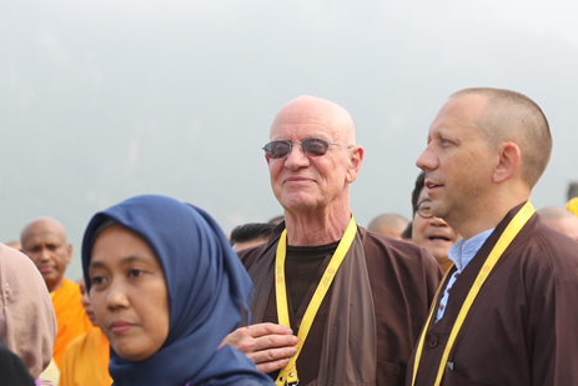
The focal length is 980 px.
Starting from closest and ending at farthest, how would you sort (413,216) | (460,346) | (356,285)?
(460,346) → (356,285) → (413,216)

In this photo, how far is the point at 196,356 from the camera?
2.24 metres

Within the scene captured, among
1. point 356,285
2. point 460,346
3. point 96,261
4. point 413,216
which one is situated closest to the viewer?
point 96,261

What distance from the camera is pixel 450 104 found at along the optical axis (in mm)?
3082

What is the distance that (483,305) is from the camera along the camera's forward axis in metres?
2.78

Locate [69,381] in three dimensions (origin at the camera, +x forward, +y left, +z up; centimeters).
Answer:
(551, 122, -105)

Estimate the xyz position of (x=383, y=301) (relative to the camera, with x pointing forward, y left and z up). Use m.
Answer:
(3.55, -0.35, -0.40)

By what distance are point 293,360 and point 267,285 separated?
385 millimetres

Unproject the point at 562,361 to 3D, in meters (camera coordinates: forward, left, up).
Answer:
(2.56, -0.73, -0.45)

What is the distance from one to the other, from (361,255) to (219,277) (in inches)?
54.2

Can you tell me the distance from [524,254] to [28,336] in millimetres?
1409

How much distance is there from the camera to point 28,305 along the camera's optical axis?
2.72 meters

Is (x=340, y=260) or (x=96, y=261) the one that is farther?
(x=340, y=260)

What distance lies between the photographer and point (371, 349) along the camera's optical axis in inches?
134

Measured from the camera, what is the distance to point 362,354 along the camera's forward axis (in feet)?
11.0

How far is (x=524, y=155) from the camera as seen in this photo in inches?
118

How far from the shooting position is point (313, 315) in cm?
343

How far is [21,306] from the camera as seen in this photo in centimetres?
271

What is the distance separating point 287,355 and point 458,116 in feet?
3.13

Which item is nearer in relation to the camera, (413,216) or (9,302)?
(9,302)

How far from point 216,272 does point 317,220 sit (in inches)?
55.3

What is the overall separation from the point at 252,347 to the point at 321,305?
430mm

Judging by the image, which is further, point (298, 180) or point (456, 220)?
point (298, 180)
